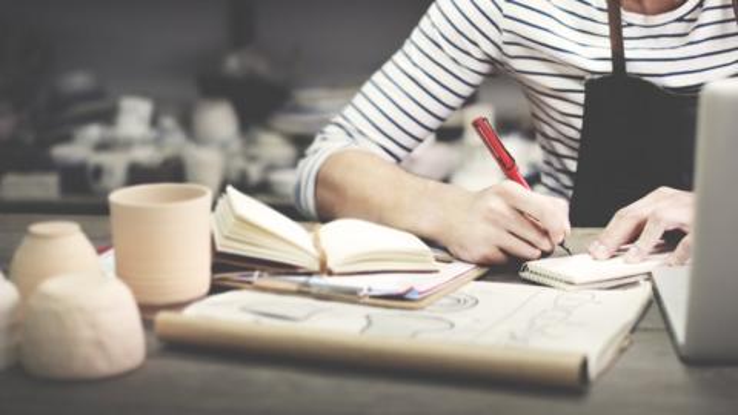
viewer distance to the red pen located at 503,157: 142.7 centimeters
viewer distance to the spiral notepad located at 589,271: 130.9 centimeters
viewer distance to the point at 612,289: 129.6 centimeters
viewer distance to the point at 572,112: 169.5 centimeters
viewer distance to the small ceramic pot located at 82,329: 110.1 centimeters
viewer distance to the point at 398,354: 110.8 centimeters
